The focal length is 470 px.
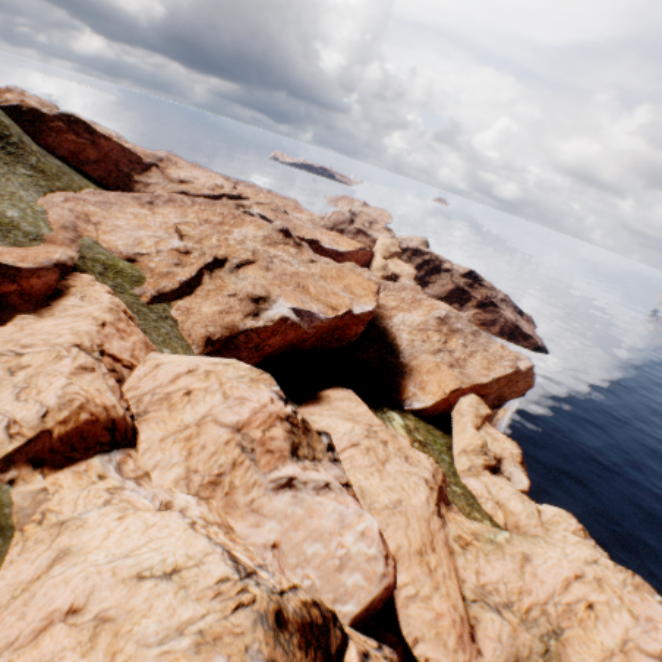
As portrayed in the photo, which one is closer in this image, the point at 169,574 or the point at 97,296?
the point at 169,574

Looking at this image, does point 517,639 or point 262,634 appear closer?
point 262,634

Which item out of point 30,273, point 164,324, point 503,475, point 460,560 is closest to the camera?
point 30,273

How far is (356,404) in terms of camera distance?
1660 inches

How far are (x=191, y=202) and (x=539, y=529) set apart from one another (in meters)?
57.4

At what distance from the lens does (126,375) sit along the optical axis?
27155 millimetres

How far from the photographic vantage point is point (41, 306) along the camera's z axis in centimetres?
2959

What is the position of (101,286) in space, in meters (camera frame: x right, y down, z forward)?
(-17.94, -3.51, 35.05)

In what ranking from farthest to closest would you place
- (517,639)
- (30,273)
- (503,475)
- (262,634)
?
1. (503,475)
2. (30,273)
3. (517,639)
4. (262,634)

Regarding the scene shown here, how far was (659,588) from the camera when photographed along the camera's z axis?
46.5 m

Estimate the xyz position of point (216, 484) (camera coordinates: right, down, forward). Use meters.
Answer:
(-5.63, 7.34, 22.64)

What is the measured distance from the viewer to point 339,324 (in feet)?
169

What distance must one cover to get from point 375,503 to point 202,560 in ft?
57.8

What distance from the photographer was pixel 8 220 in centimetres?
3617

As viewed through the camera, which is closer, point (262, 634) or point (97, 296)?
point (262, 634)

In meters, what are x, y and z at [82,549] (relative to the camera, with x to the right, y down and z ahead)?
(-7.83, 6.84, 14.48)

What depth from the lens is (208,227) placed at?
6255cm

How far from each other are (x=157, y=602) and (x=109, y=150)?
72.2 metres

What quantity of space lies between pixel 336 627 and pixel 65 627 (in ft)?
26.4

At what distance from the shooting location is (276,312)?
1635 inches

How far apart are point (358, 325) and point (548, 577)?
30.2 m

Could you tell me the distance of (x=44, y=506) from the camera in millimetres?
17162

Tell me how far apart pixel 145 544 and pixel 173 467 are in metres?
8.07
